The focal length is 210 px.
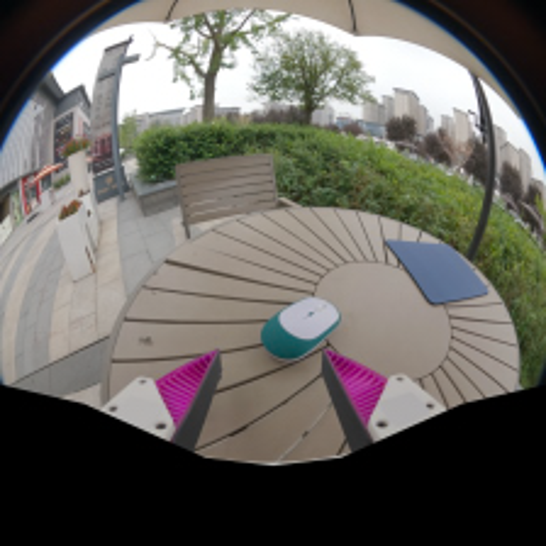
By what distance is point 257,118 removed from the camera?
4.385 metres

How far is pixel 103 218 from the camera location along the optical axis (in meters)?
2.541

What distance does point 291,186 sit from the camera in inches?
86.79

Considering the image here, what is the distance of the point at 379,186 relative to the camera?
1.598m

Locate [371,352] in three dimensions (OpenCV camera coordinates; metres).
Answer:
(0.116, 0.095, 0.221)

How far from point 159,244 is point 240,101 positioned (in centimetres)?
447.2

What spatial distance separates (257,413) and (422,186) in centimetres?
199.8

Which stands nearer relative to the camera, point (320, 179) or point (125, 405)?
point (125, 405)

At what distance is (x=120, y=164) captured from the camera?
284.0cm

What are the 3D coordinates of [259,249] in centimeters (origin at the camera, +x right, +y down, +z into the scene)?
(-2.5, -4.1, 39.3)

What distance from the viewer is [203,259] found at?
0.362m

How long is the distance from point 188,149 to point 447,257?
10.516ft

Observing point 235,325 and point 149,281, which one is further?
point 149,281

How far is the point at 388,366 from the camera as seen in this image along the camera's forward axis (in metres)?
0.201

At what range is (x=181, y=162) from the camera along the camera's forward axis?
258.5 centimetres

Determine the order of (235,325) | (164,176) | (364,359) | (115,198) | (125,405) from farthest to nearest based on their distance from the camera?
(115,198)
(164,176)
(235,325)
(364,359)
(125,405)

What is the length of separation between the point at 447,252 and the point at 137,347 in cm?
66.9

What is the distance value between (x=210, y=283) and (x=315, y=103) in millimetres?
6404

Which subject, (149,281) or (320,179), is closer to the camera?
(149,281)

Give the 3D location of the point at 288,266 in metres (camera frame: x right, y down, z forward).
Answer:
(0.026, -0.009, 0.351)

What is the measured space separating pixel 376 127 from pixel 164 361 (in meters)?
6.360

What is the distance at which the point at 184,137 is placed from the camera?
7.804 ft

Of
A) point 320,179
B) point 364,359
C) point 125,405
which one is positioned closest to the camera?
point 125,405
